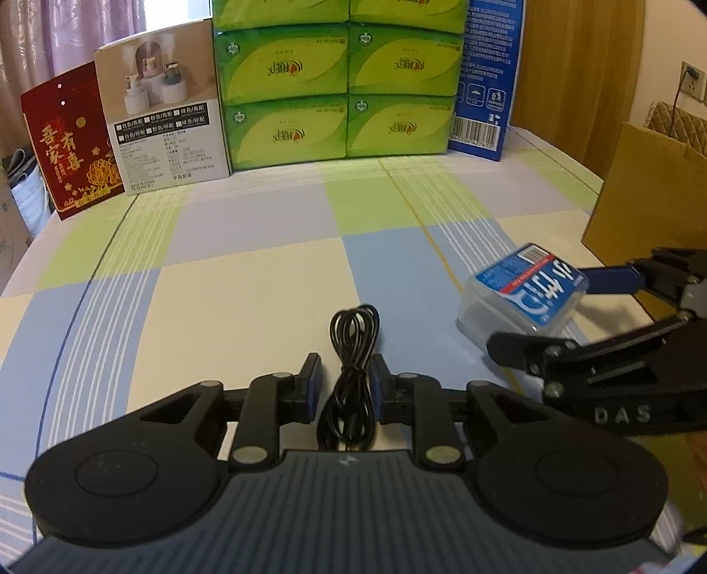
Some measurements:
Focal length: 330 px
Input: what is distance of the spot at column 408, row 77 to the camera
A rough figure will do. Answer in a sentence.
Output: The image puts the spot at column 408, row 77 at a depth of 30 centimeters.
Input: Estimate, in the real 3D scene, the distance from the spot at column 384, row 116 to the spot at column 498, row 238. A rough figure will do. Answer in a sentence.
Output: The spot at column 498, row 238 lies at a distance from the spot at column 384, row 116 of about 19 centimeters.
Input: How much farther than the spot at column 474, row 506 is the spot at column 368, row 61 from the camera? A rough figure will do. Answer in a sentence.
Output: The spot at column 368, row 61 sits deeper in the scene than the spot at column 474, row 506, by 24 centimeters.
Input: How far back from the lens is the spot at column 498, row 238? A rough figure will do. Answer in a sentence.
Output: The camera is separated from the spot at column 498, row 238 by 26 centimeters.
